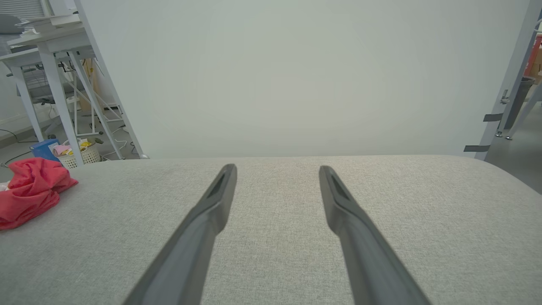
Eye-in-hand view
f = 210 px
Does the surface at (250, 25) sit beyond the 100 centimetres mark from the camera? Yes or no?
No
the depth at the surface at (208, 237)?
Approx. 7.4 centimetres
For the surface at (345, 117) and the surface at (103, 88), whose distance to the camera is larger?
The surface at (103, 88)
Taking 31 centimetres as the threshold, is the surface at (485, 90) beyond it from the camera? Yes or no?
Yes
Okay, the surface at (63, 278) versus the surface at (133, 198): which one's closer to the camera?
The surface at (63, 278)
